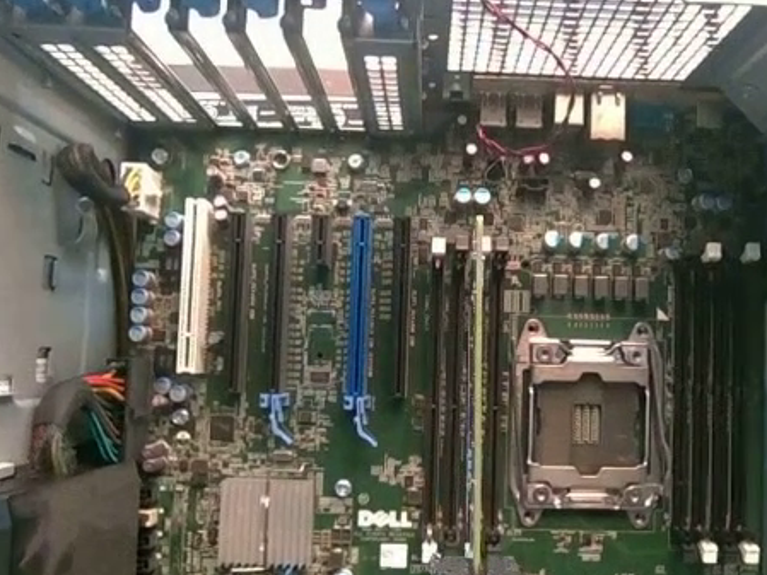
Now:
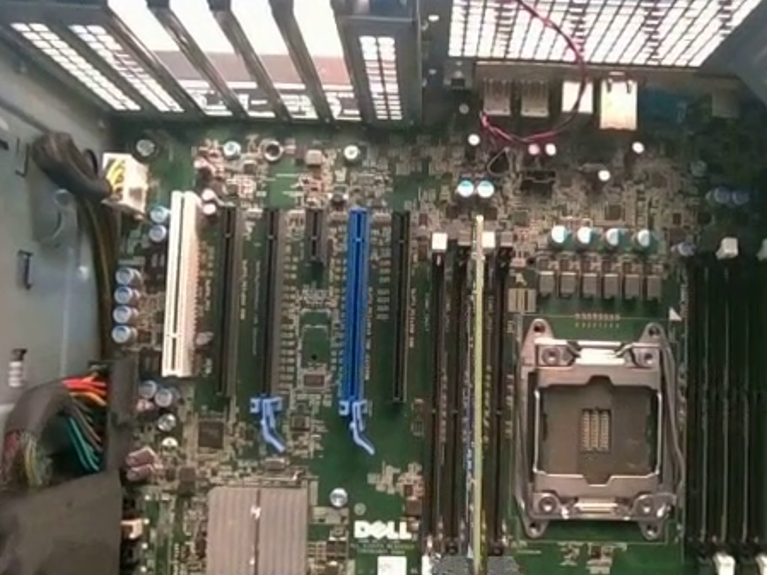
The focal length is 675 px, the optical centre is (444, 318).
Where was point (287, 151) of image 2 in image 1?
[294, 159]
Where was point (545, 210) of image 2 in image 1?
[539, 216]
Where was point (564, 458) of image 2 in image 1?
[557, 450]
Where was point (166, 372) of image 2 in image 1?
[180, 369]
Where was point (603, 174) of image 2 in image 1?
[594, 182]
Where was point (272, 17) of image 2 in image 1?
[283, 39]
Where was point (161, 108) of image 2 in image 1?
[175, 119]
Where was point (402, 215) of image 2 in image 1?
[403, 221]
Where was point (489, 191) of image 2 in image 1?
[486, 198]
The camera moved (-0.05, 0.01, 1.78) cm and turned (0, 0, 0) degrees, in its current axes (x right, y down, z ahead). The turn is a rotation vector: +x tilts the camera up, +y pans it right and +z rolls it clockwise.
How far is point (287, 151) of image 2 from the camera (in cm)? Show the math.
Match in image 1: (294, 159)
Lens distortion: small
With the camera's turn undone = (294, 159) rotated by (0, 0, 0) degrees = (294, 159)
Shift in y = 159 − 151 = 8 px, too small to triangulate
Estimated depth ≈ 32.7 cm
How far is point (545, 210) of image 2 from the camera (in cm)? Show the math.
Match in image 1: (539, 216)
Lens distortion: small
With the camera's turn undone = (539, 216) rotated by (0, 0, 0) degrees = (539, 216)
Shift in x = 539 − 545 = -6 px, too small to triangulate
Estimated depth ≈ 32.8 cm
